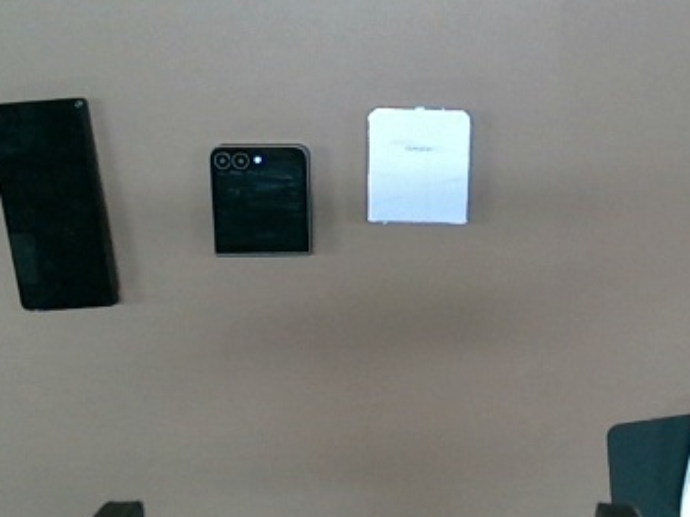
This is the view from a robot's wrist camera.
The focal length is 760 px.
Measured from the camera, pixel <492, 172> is 56.9 centimeters away.
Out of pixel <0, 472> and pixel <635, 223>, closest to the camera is pixel <635, 223>.
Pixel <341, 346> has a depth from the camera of 61.6 centimeters.
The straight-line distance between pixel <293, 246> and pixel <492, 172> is 16.0 centimeters.
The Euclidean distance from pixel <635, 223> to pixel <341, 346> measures 25.2 centimeters.
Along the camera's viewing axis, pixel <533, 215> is 57.6 centimeters out.
